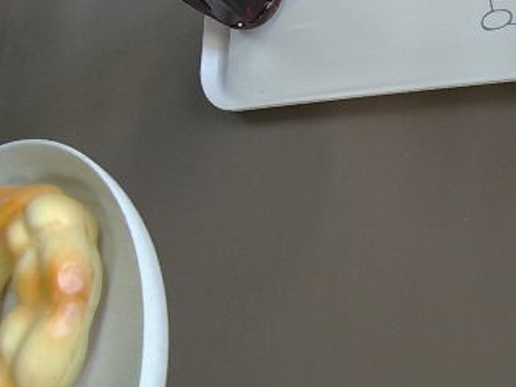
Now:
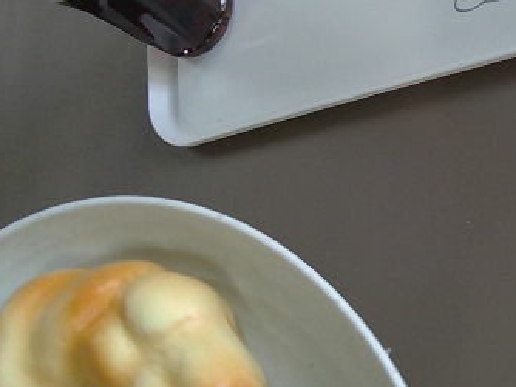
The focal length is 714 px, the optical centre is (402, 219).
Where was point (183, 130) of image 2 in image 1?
[227, 95]
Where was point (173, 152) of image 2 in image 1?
[219, 114]
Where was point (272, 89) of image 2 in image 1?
[311, 71]
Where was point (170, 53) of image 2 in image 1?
[225, 24]
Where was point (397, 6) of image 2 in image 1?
[431, 14]
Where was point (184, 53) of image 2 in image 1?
[238, 25]
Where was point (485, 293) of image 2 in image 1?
[470, 284]
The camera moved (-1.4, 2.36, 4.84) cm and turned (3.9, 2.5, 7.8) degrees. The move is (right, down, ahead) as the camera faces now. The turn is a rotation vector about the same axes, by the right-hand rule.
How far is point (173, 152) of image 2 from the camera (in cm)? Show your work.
Match in image 1: (219, 114)
Lens distortion: small
Corrected for the turn = (219, 114) rotated by (-3.9, -2.5, -7.8) degrees = (177, 190)
Parallax in y = 190 - 152 = 38 px
Pixels from centre = 190 - 219 = -29 px
Depth = (focal length * move down - pixels from centre * move ahead) / parallax = (714 * 2.36 - (-29) * 4.84) / 38 = (1685.04 - (-140.36)) / 38 = 1825.4 / 38 = 48.0 cm
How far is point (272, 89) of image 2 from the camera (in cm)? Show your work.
Match in image 1: (311, 71)
Lens distortion: small
Corrected for the turn = (311, 71) rotated by (-3.9, -2.5, -7.8) degrees = (264, 136)
Parallax in y = 136 - 89 = 47 px
Pixels from centre = 136 - 219 = -83 px
Depth = (focal length * move down - pixels from centre * move ahead) / parallax = (714 * 2.36 - (-83) * 4.84) / 47 = (1685.04 - (-401.72)) / 47 = 2086.76 / 47 = 44.4 cm
